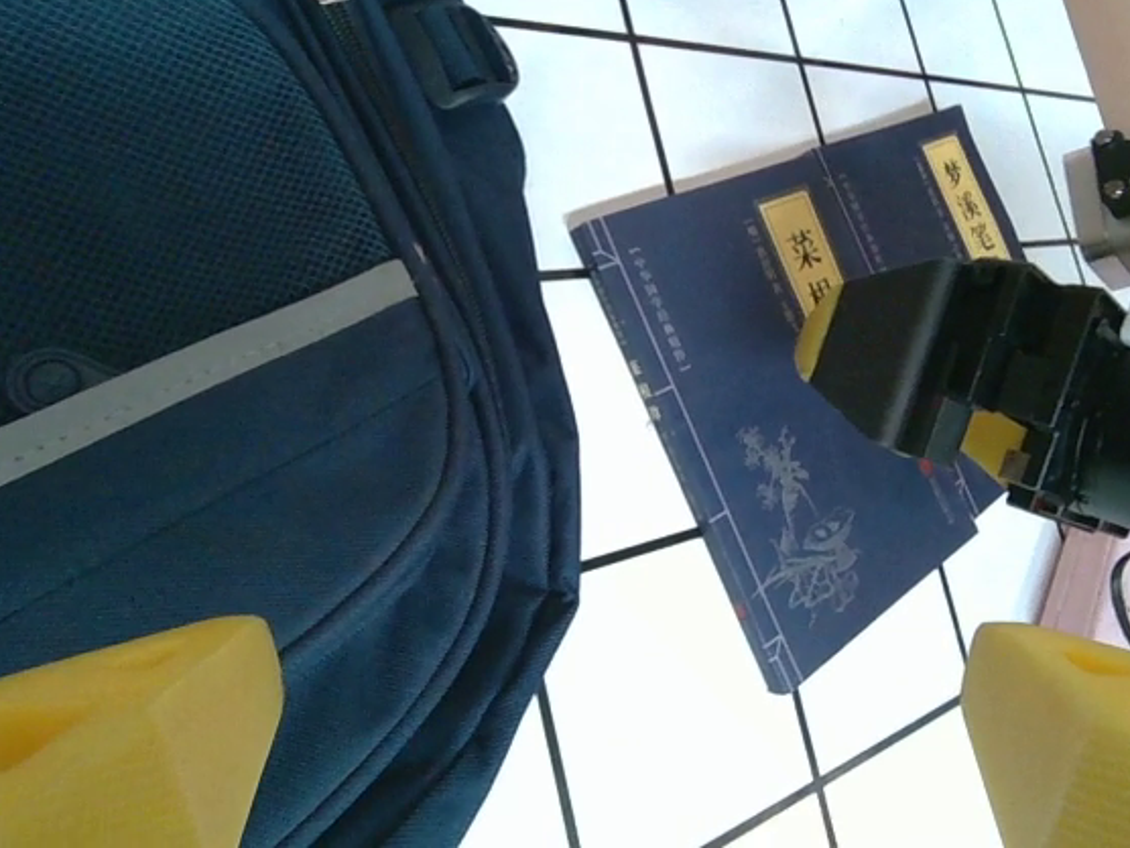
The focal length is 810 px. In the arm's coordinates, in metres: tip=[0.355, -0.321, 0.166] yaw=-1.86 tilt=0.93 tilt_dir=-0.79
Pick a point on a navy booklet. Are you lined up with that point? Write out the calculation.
Navy booklet: at (822, 523)
Spot straight below the gripper: (365, 641)
Gap right in the picture ≈ 0.188 m
Gap up in the picture ≈ 0.044 m
Picture right, in the arm's axes = (cos(yaw), sin(yaw)) = (cos(-1.86), sin(-1.86)) = (-0.285, -0.958)
Picture up, in the arm's axes = (-sin(yaw), cos(yaw)) = (0.958, -0.285)
Move = gap right · picture right + gap up · picture up = 0.188 · (-0.285, -0.958) + 0.044 · (0.958, -0.285) = (-0.011, -0.193) m
New position = tip + move = (0.355, -0.321) + (-0.011, -0.193) = (0.344, -0.514) m
Length of the move = √((-0.011)² + (-0.193)²) = 0.193 m
Lined up (within 0.02 m)? 0.193 ≥ 0.02, so no
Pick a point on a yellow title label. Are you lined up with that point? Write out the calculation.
Yellow title label: at (789, 216)
Spot straight below the gripper: (365, 641)
Gap right in the picture ≈ 0.178 m
Gap up in the picture ≈ 0.175 m
Picture right, in the arm's axes = (cos(yaw), sin(yaw)) = (cos(-1.86), sin(-1.86)) = (-0.285, -0.958)
Picture up, in the arm's axes = (-sin(yaw), cos(yaw)) = (0.958, -0.285)
Move = gap right · picture right + gap up · picture up = 0.178 · (-0.285, -0.958) + 0.175 · (0.958, -0.285) = (0.117, -0.220) m
New position = tip + move = (0.355, -0.321) + (0.117, -0.220) = (0.472, -0.541) m
Length of the move = √(0.117² + (-0.220)²) = 0.249 m
Lined up (within 0.02 m)? 0.249 ≥ 0.02, so no
